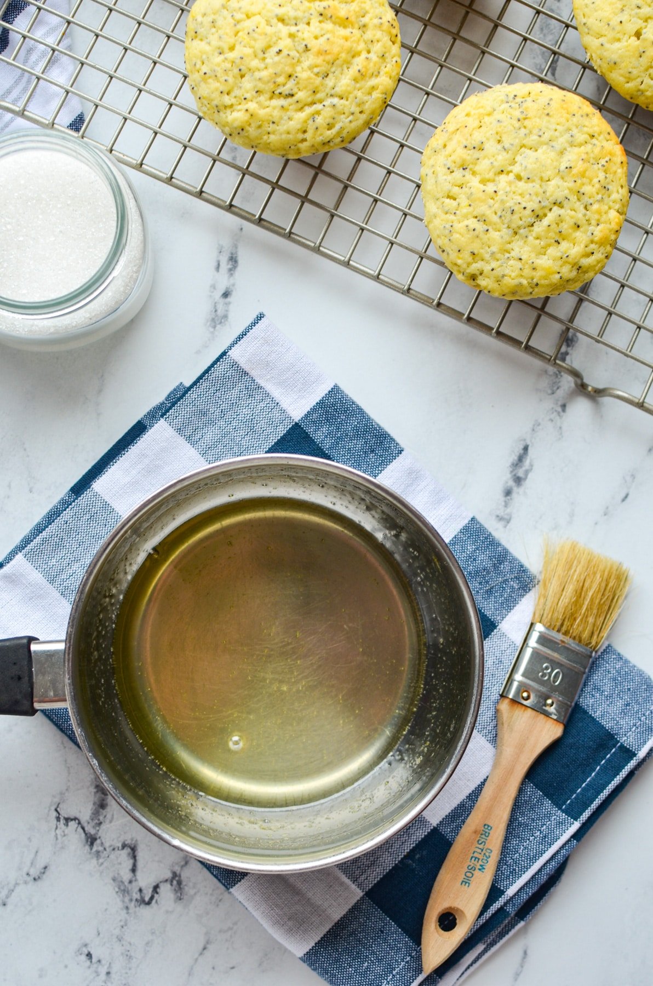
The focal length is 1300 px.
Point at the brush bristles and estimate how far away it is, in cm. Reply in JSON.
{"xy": [580, 592], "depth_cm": 55.4}
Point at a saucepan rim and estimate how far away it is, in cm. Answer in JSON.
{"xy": [331, 471], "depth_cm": 50.6}
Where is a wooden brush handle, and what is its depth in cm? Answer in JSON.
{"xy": [483, 832], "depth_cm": 54.9}
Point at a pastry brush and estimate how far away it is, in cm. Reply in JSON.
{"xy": [526, 728], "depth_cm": 55.3}
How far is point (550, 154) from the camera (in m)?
0.531
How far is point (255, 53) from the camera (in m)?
0.530
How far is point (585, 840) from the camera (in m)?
0.575
